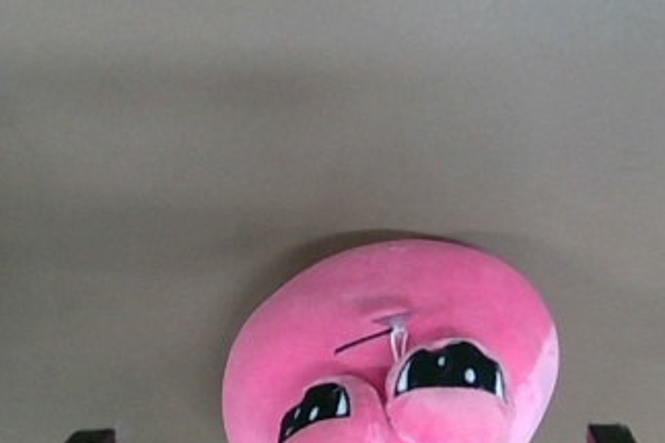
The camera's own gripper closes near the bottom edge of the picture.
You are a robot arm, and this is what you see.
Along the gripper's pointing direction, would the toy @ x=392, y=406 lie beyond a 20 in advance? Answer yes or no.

no

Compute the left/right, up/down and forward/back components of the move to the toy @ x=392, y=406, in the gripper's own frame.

0.2 in right / 2.9 in down / 7.0 in forward

